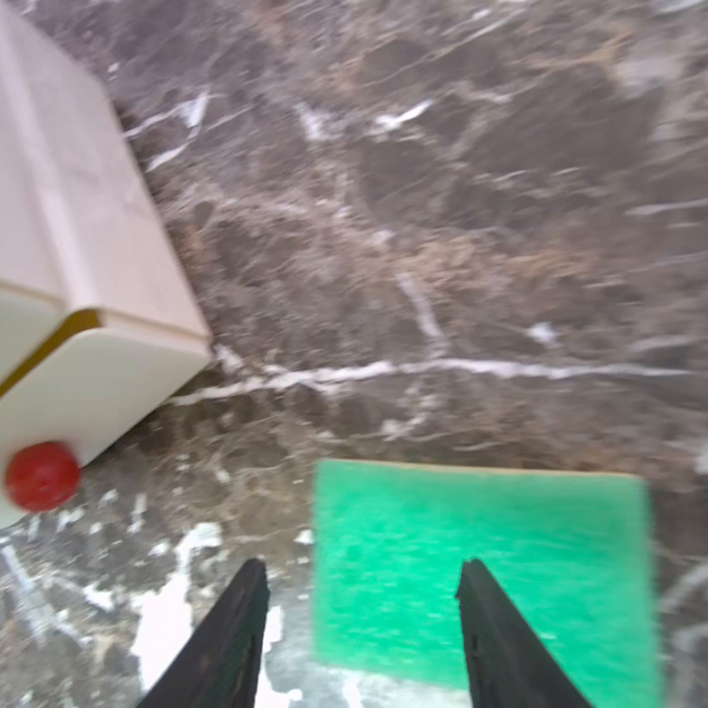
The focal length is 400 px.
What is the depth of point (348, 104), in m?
0.20
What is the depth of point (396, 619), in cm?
16.2
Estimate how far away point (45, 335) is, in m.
0.15
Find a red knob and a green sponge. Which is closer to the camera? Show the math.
Red knob: at (42, 475), depth ≈ 18.6 cm
Green sponge: at (558, 529), depth ≈ 14.4 cm
Comparison: 14.4 < 18.6
Closer to the camera: green sponge
